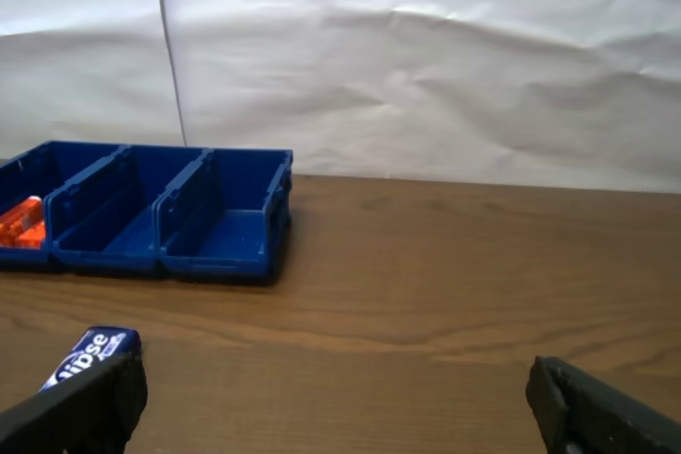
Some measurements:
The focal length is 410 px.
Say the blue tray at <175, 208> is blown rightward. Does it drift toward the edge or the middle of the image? the middle
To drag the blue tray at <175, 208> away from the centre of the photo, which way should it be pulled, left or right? left
